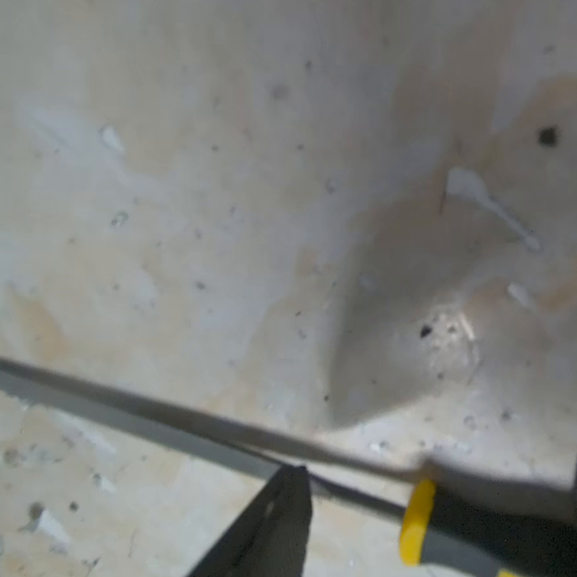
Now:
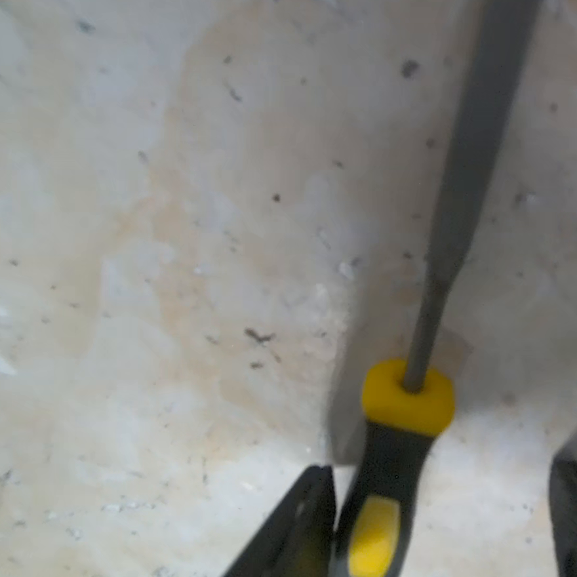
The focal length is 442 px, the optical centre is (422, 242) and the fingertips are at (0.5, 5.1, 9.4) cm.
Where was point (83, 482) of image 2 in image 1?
[155, 574]
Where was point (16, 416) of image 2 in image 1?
[109, 521]
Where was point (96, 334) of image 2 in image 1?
[181, 471]
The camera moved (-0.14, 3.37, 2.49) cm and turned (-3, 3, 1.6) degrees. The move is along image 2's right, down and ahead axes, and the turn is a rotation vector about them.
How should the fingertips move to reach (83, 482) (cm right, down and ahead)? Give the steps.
Match in image 1: (155, 574)
Lens distortion: small, but non-square pixels can throw off triangulation
Depth by eye ~ 11.0 cm
Right of the camera ~ -8.5 cm
Down from the camera ~ 5.6 cm
From the fingertips = (right, down, depth) - fingertips = (-8.5, 5.6, 11.0) - (0.5, 5.1, 9.4) = (-9.0, 0.5, 1.6) cm
Between the fingers? no
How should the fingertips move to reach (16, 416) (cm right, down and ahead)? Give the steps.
Match in image 1: (109, 521)
Lens distortion: small, but non-square pixels can throw off triangulation
Depth by eye ~ 10.2 cm
Right of the camera ~ -9.4 cm
Down from the camera ~ 3.8 cm
From the fingertips = (right, down, depth) - fingertips = (-9.4, 3.8, 10.2) - (0.5, 5.1, 9.4) = (-9.9, -1.3, 0.8) cm
Between the fingers? no
